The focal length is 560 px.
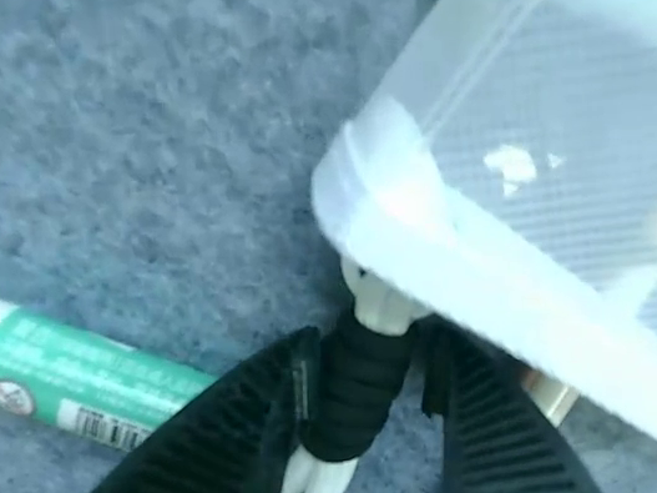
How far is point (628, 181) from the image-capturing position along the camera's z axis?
0.344 feet

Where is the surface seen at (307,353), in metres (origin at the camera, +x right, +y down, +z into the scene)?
(-0.004, 0.021, 0.110)

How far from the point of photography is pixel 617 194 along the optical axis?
0.106m

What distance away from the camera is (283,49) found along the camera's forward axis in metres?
0.103

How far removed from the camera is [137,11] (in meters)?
0.103

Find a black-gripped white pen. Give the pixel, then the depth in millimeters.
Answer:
(360, 380), 107 millimeters

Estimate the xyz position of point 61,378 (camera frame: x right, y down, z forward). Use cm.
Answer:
(-5.0, 2.5, 10.9)

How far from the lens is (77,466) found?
0.461 ft

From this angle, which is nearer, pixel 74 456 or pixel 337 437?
pixel 337 437

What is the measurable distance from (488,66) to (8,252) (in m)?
0.104

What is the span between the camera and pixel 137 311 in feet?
0.410

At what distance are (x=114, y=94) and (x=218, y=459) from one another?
0.227 feet

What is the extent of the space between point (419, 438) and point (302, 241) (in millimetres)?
55

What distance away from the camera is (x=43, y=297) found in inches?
4.94

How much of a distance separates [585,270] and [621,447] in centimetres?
4.7

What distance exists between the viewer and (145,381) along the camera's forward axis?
11.2 centimetres
